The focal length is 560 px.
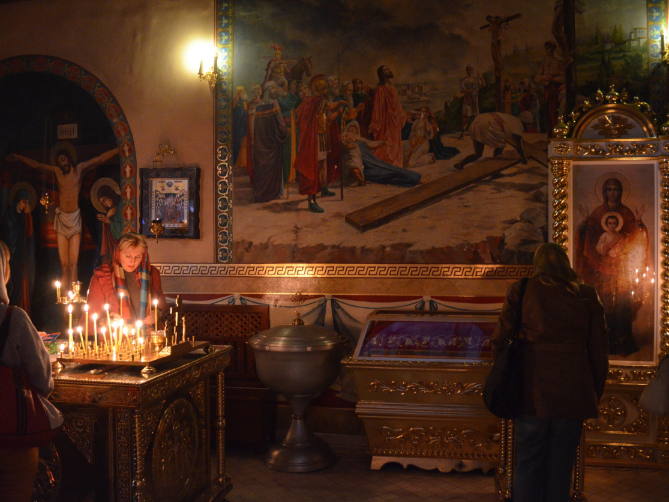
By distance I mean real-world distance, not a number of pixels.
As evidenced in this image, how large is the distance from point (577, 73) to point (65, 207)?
5293 mm

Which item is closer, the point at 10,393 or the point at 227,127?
the point at 10,393

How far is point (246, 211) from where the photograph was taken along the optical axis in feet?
18.0

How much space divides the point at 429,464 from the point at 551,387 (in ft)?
5.93

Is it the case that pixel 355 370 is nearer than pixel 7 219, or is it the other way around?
pixel 355 370

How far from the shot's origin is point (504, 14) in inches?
198

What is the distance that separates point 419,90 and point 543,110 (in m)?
1.13

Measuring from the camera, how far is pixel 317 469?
4.58 meters

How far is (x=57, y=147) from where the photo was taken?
6.08 meters

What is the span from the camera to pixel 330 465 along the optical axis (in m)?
4.68

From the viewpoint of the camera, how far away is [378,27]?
5268 mm

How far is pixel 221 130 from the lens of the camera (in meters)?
5.53

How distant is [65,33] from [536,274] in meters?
5.48

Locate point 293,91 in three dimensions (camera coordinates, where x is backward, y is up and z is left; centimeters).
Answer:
(-542, 155, 40)

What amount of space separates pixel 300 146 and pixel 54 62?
114 inches

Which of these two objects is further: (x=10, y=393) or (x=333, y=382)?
(x=333, y=382)

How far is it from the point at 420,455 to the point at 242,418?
65.7 inches

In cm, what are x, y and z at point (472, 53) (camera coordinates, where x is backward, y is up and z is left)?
(-509, 181, -127)

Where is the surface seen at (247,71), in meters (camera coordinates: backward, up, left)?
(-5.49, 1.77, 0.86)

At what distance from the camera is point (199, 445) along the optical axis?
12.3 feet

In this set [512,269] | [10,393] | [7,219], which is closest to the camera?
[10,393]

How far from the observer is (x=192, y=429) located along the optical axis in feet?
12.0

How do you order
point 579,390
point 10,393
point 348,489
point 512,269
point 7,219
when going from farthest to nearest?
point 7,219 → point 512,269 → point 348,489 → point 579,390 → point 10,393
